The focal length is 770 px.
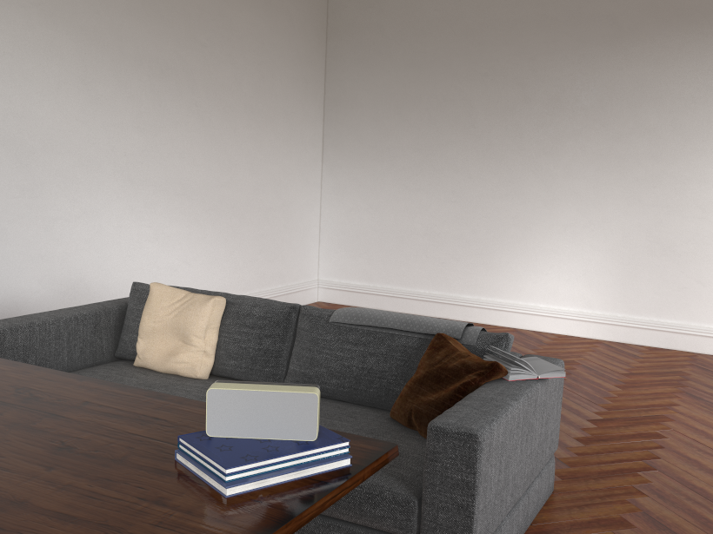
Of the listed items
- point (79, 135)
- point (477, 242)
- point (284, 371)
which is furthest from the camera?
point (477, 242)

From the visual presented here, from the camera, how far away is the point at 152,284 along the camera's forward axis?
13.6 feet

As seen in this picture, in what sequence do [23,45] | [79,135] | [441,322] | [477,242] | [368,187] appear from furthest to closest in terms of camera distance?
[368,187]
[477,242]
[79,135]
[23,45]
[441,322]

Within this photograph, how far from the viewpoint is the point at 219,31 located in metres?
6.64

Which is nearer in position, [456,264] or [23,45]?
[23,45]

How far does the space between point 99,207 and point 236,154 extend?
5.48 feet

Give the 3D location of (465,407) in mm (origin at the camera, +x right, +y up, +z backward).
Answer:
(391, -504, -2734)

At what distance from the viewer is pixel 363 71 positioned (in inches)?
316

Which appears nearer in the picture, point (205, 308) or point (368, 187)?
point (205, 308)

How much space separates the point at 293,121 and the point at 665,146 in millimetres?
3526

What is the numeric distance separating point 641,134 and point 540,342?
2.06 m

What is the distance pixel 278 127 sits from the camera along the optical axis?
756 cm

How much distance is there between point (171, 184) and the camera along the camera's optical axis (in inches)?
248

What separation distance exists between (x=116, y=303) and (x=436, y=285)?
4061 mm

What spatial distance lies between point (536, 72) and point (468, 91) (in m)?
0.68

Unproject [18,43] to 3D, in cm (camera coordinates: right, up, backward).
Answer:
(-211, 139, -494)

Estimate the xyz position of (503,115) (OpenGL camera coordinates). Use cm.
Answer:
(141, 144, -737)

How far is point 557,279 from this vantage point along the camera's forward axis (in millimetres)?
7271

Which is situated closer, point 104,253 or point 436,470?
point 436,470

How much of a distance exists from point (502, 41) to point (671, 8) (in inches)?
59.3

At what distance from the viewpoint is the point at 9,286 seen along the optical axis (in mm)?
5030

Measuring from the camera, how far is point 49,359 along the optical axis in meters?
3.97

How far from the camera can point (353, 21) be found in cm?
803
